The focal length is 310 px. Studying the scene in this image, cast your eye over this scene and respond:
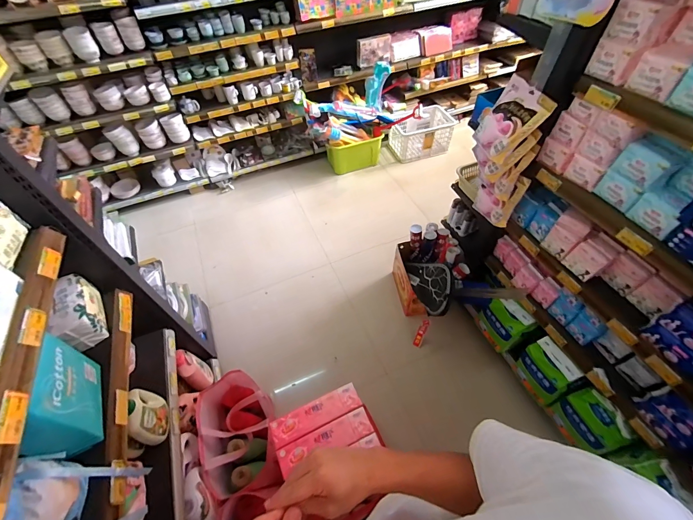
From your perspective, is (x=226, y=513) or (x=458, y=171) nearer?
(x=226, y=513)

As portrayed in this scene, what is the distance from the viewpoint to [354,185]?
7.836 ft

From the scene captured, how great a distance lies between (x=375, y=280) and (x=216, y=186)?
57.35 inches

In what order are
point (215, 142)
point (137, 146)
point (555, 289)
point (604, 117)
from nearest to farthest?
1. point (604, 117)
2. point (555, 289)
3. point (137, 146)
4. point (215, 142)

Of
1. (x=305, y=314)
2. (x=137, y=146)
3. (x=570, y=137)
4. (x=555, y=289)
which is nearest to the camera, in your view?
(x=570, y=137)

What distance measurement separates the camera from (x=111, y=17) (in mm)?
1651

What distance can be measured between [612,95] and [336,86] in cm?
196.4

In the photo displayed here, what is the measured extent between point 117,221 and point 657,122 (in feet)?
5.482

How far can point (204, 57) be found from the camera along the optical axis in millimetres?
1955

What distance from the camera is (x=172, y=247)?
2015 mm

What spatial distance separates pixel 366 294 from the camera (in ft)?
6.046

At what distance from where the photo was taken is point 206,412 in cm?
118.9

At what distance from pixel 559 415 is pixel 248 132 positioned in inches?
97.13

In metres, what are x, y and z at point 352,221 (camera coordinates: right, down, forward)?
(0.044, -0.290, 2.292)

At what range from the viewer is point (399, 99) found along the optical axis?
8.534 ft

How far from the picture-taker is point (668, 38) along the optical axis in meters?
0.732

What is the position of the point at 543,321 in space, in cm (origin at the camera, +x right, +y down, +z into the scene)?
(80.5, 25.1, 126.6)

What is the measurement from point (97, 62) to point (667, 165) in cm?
255.0

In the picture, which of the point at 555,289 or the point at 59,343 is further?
the point at 555,289

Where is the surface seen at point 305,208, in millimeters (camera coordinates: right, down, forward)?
(-306, -386, 2334)

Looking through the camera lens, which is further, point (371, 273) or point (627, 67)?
point (371, 273)

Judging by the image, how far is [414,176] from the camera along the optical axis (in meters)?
2.308

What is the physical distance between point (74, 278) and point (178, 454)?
61.8cm
